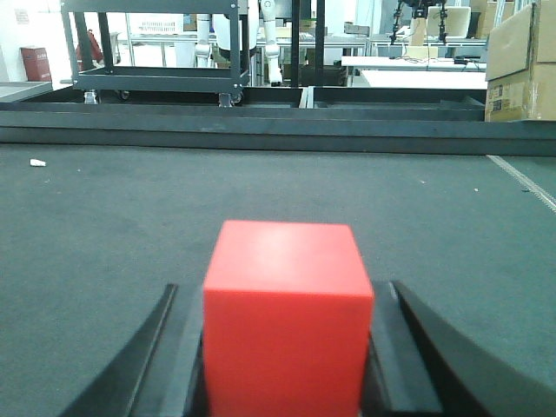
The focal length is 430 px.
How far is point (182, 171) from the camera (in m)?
0.870
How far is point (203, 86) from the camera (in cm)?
160.3
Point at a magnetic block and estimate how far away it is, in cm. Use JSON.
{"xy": [288, 294], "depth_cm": 8.1}
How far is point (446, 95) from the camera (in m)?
1.712
